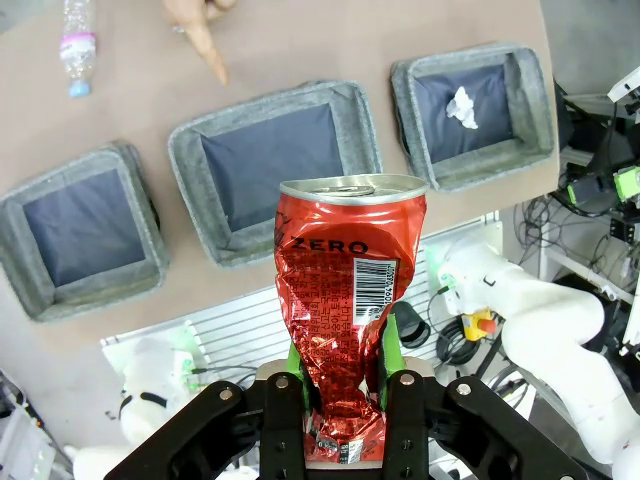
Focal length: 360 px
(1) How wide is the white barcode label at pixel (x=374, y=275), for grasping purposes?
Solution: Something like 0.013 m.
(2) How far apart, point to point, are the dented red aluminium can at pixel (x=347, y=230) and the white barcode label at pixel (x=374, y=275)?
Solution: About 0.017 m, straight-line.
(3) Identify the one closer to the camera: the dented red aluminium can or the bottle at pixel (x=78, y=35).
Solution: The dented red aluminium can, it seems.
